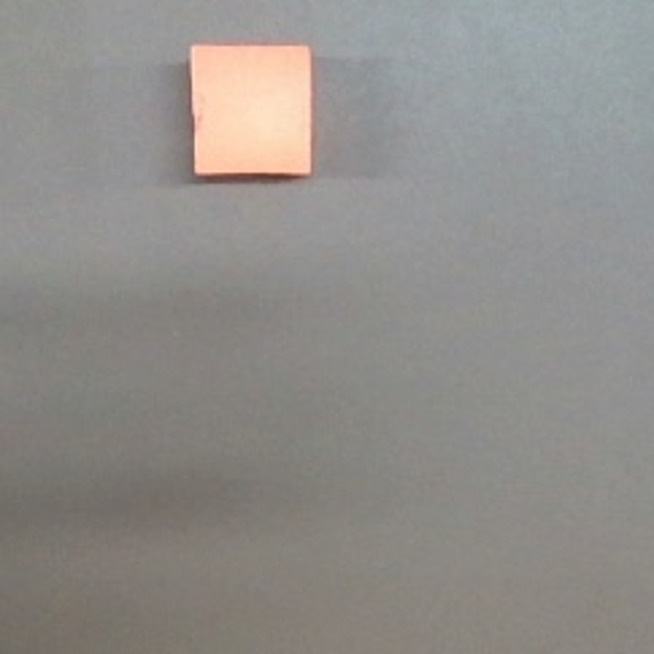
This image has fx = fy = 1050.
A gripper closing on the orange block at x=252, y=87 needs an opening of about 5.9cm.
